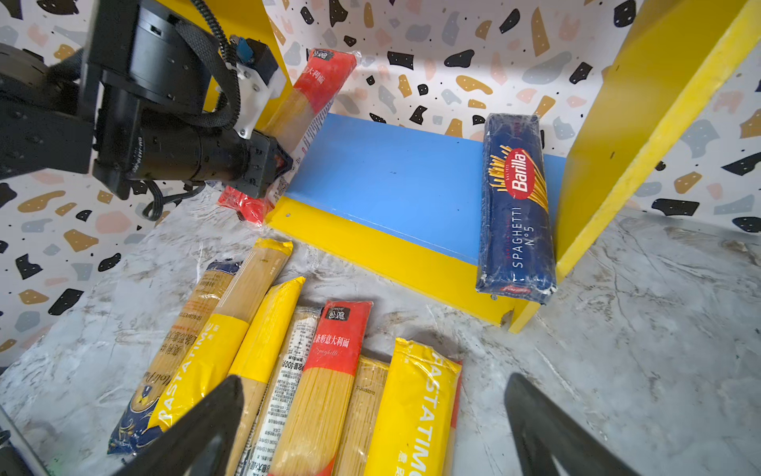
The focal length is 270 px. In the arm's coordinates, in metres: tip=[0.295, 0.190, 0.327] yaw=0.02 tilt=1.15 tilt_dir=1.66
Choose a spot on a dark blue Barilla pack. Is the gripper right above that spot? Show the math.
Dark blue Barilla pack: pixel (516, 255)
Spot straight below the gripper: (408, 440)
Gap right in the image: about 0.120 m
Gap up in the image: about 0.125 m
Image right, in the arm's axes = (cos(yaw), sin(yaw)) = (cos(0.02), sin(0.02)) = (1.000, 0.020)
Image up, in the arm's axes = (-sin(yaw), cos(yaw)) = (-0.020, 1.000)
Move = gap right * image right + gap up * image up = 0.120 * (1.000, 0.020) + 0.125 * (-0.020, 1.000) = (0.117, 0.127) m
New position = tip + move = (0.295, 0.190) + (0.117, 0.127) = (0.412, 0.317) m
Length of the move = sqrt(0.117^2 + 0.127^2) = 0.173 m
Lined up (within 0.02 m)? 0.173 >= 0.02, so no
